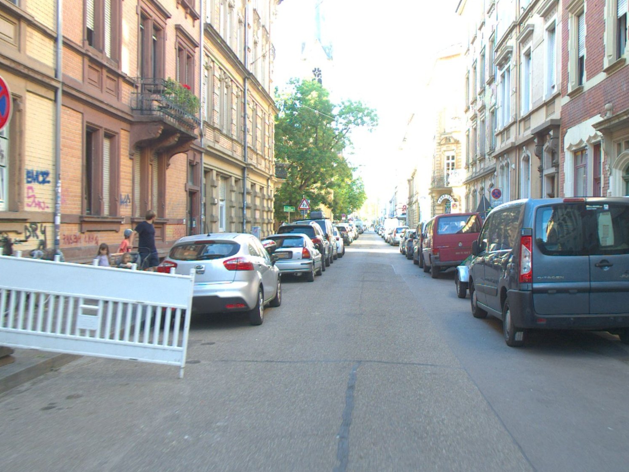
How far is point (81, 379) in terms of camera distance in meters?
7.46

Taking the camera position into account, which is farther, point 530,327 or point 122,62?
point 122,62

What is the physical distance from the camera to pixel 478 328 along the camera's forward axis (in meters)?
10.7

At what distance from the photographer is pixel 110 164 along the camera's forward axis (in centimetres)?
1672

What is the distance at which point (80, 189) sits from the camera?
1464 cm

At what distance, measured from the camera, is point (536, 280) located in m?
8.47

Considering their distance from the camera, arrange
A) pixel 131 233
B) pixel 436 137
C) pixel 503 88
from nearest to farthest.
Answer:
pixel 131 233 < pixel 503 88 < pixel 436 137

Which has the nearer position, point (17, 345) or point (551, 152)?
point (17, 345)

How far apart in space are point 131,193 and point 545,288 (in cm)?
1207

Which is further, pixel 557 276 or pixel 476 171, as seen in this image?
pixel 476 171

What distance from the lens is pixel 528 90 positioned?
25788 mm

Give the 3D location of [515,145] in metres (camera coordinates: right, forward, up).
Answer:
(7.88, 26.46, 3.40)

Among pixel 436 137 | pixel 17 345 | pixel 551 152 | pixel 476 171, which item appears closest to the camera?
pixel 17 345

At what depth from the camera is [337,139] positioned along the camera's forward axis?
5395 centimetres

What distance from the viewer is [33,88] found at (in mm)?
12530

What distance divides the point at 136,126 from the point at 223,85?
11807 mm

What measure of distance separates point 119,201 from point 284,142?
1823 inches

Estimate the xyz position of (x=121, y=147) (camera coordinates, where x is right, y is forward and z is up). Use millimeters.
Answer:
(-4696, 16890, 2058)

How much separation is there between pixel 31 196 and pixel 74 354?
6.23 m

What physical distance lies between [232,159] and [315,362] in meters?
22.3

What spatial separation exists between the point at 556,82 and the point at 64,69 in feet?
48.2

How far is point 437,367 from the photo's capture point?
7.56 m

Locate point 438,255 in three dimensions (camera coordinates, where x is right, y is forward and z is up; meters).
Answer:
(3.86, 21.15, -0.59)
